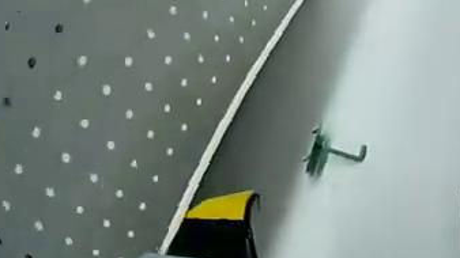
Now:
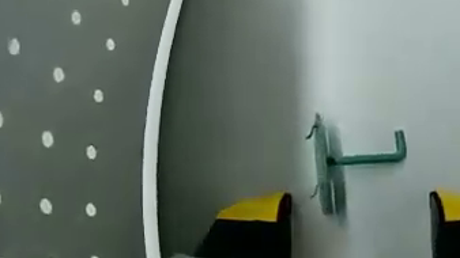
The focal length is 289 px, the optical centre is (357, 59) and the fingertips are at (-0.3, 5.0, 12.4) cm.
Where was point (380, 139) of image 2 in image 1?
[353, 146]
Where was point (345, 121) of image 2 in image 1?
[341, 130]
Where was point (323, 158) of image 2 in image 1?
[316, 140]
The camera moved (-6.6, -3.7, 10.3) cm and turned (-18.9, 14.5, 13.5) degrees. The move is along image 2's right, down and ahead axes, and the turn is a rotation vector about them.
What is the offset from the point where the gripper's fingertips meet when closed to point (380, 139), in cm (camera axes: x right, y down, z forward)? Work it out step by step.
In image 1: (353, 146)
Lens distortion: small
With the camera's turn undone = (353, 146) rotated by (18.9, -14.5, -13.5) degrees = (289, 57)
Disparity in x = 289 - 380 = -91 px
Pixels from centre = 289 - 357 = -68 px
Depth = (focal length × move right - pixels from centre × move ahead) / disparity = (289 × (-6.6) - (-68) × 10.3) / (-91) = (-1907.4 - (-700.4)) / (-91) = -1207 / (-91) = 13.3 cm
Right of the camera = (x - centre x) × depth / focal length = (380 - 357) × 13.3 / 289 = 1.1 cm
Down from the camera = (y - centre y) × depth / focal length = (139 - 59) × 13.3 / 289 = 3.7 cm
Offset = (right, down, depth) - fingertips = (1.1, 3.7, 13.3) - (-0.3, 5.0, 12.4) = (1.4, -1.3, 0.9) cm
If I closed now, would that point be between the fingertips? maybe
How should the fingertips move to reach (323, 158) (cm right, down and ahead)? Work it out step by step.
In image 1: (316, 140)
Lens distortion: small
With the camera's turn undone = (316, 140) rotated by (18.9, -14.5, -13.5) degrees = (250, 61)
Disparity in y = 61 - 158 = -97 px
Pixels from centre = 61 - 59 = 2 px
Depth = (focal length × move down - pixels from centre × move ahead) / disparity = (289 × (-3.7) - 2 × 10.3) / (-97) = (-1069.3 - 20.6) / (-97) = -1089.9 / (-97) = 11.2 cm
Right of the camera ≈ -1.4 cm
Down from the camera ≈ 4.0 cm
Offset = (right, down, depth) - fingertips = (-1.4, 4.0, 11.2) - (-0.3, 5.0, 12.4) = (-1.1, -1.0, -1.2) cm
If I closed now, would that point be between the fingertips? maybe
